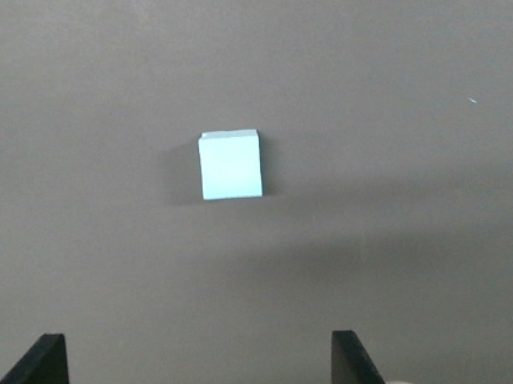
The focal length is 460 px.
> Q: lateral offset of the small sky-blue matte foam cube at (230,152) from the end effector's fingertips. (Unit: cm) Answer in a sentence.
For the fingers to line up with the small sky-blue matte foam cube at (230,152), the hand should shift 1.0 cm to the right.
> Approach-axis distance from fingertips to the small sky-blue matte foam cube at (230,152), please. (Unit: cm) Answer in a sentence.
The remaining forward travel before the fingers are even with the small sky-blue matte foam cube at (230,152) is 27.9 cm.
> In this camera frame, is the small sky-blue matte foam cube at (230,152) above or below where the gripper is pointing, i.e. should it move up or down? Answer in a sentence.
Pointing the TCP at the small sky-blue matte foam cube at (230,152) means moving it in the image up.
